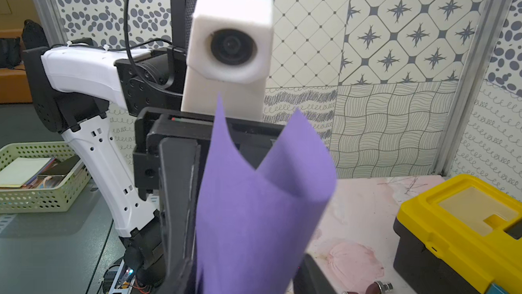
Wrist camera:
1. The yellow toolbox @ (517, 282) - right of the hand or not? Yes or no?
Yes
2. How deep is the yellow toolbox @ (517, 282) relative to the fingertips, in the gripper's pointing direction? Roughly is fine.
Roughly 15 cm
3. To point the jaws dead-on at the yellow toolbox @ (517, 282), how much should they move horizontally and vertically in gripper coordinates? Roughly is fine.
Right 35 cm, down 24 cm
